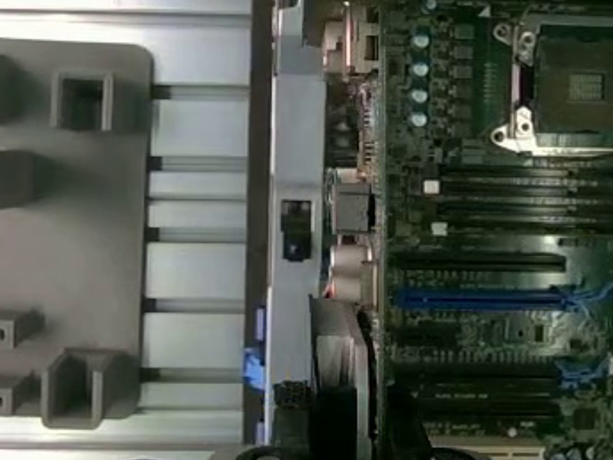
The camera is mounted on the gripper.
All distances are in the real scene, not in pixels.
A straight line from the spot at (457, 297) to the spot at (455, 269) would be 1.5 centimeters long.
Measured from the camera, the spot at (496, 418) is 38.5 centimeters away.
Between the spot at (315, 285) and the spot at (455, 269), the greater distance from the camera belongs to the spot at (455, 269).
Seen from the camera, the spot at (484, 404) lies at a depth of 38.5 centimeters.
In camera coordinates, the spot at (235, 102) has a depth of 38.7 centimeters.
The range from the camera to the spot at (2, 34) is 38.2 centimeters.
